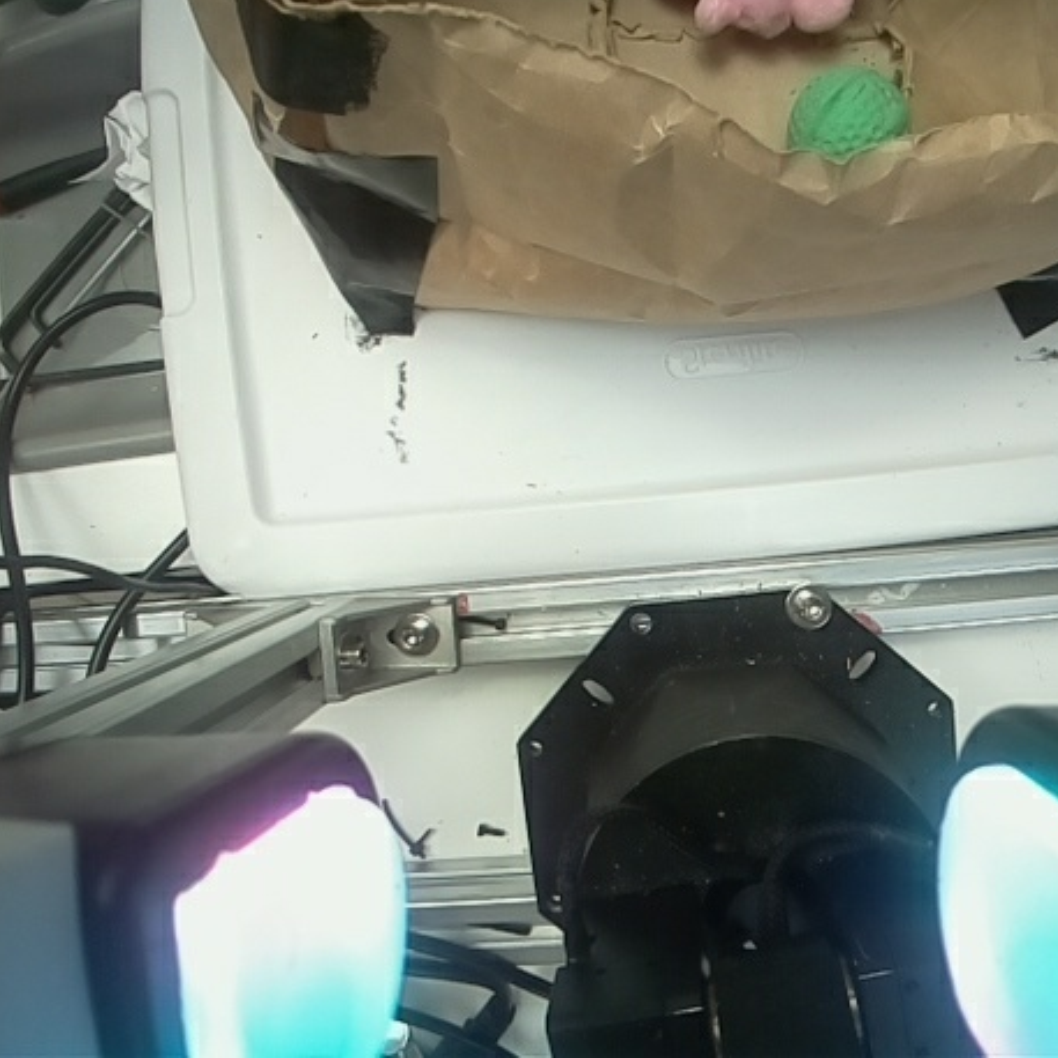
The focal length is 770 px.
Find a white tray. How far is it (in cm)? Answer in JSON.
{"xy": [753, 445], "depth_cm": 28.0}
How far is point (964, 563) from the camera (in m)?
0.28
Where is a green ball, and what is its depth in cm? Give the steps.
Position in the image: (846, 116)
Edges: (788, 139), (897, 87)
Apparent size = sqrt((897 - 788)^2 + (139 - 87)^2) = 121 px
Real size: about 3.8 cm
Depth = focal length * real size / apparent size = 770 * 3.8 / 121 = 24.2 cm
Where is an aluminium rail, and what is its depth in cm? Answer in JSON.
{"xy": [1052, 575], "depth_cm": 27.8}
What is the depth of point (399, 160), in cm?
17.2
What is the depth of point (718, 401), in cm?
28.0
